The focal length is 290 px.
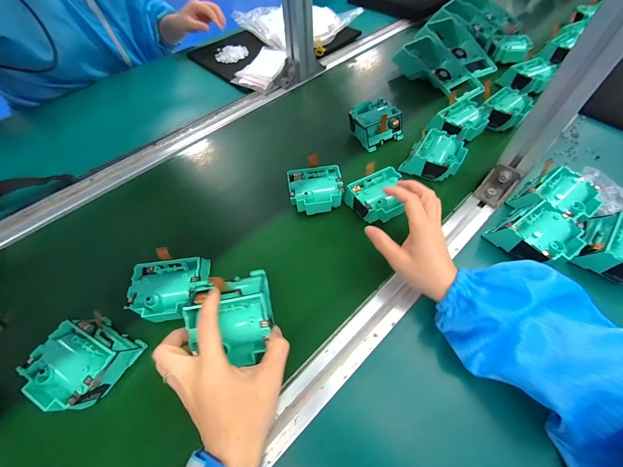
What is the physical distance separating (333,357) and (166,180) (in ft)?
2.10

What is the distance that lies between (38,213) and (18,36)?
1.130 feet

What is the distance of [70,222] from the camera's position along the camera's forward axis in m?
0.56

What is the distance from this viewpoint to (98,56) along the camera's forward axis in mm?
620

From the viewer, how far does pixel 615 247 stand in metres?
0.32

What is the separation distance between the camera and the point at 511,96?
1.642ft

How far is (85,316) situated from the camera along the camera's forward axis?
556mm

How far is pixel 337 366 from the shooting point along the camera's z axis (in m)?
0.29

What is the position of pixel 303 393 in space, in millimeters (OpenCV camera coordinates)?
(-7, 157, 281)

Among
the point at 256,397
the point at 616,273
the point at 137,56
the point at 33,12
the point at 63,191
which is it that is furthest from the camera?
the point at 137,56

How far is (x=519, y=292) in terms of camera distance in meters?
0.25

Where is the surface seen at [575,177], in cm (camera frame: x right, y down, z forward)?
(34.4, -7.4, 37.4)

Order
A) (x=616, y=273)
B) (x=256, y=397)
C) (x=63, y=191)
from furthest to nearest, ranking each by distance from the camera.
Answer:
1. (x=63, y=191)
2. (x=616, y=273)
3. (x=256, y=397)

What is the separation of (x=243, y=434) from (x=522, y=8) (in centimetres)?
130.7

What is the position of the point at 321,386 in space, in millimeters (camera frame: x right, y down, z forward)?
(10, 151, 284)

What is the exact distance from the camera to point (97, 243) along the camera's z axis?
0.60 meters

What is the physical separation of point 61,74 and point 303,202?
616 mm

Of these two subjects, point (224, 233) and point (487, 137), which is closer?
point (487, 137)

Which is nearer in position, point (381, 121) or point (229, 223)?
point (381, 121)

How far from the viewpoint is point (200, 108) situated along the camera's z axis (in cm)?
82.5

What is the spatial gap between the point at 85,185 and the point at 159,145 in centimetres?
13.1

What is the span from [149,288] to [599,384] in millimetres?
415

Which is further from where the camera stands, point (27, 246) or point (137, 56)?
point (137, 56)
